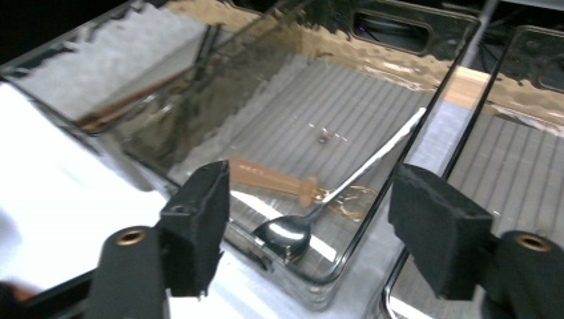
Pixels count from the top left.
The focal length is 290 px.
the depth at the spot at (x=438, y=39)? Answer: 10.6 in
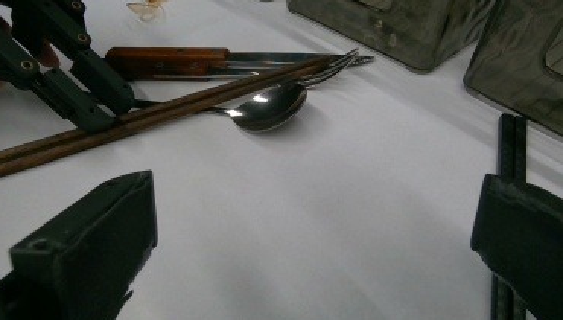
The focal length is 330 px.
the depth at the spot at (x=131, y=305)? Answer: 5.5 in
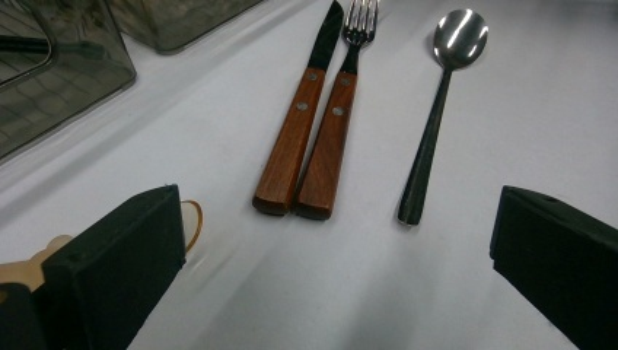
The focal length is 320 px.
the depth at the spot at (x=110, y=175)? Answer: 5.7 in
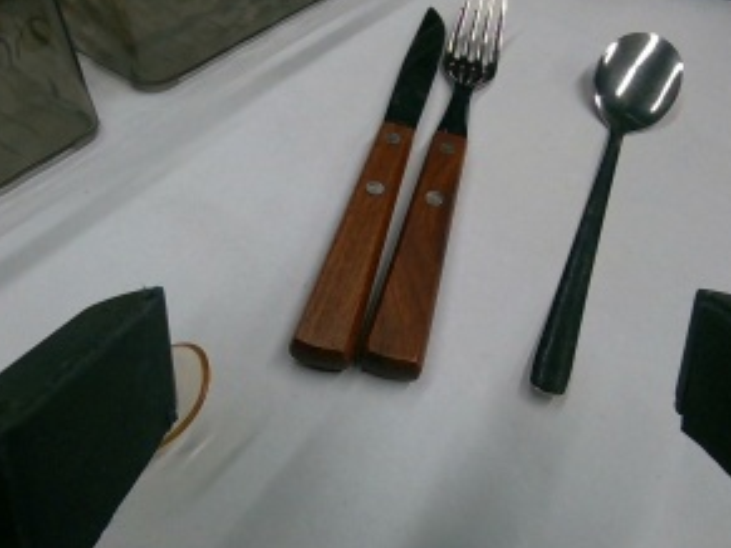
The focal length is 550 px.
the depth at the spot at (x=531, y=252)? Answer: 6.8 in
